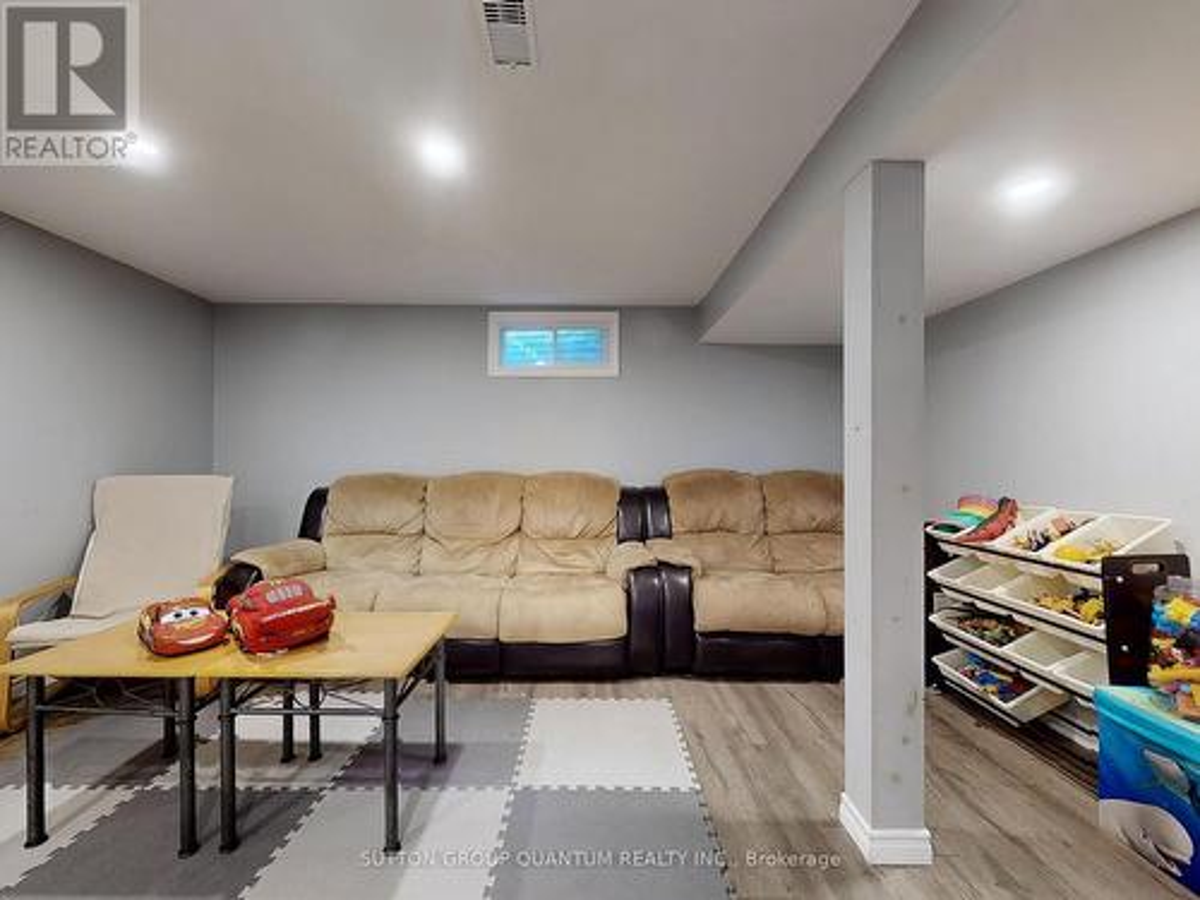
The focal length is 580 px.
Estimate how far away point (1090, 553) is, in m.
2.25
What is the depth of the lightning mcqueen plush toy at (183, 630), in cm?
188.0
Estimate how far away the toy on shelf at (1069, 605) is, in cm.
227.7
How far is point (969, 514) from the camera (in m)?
2.99
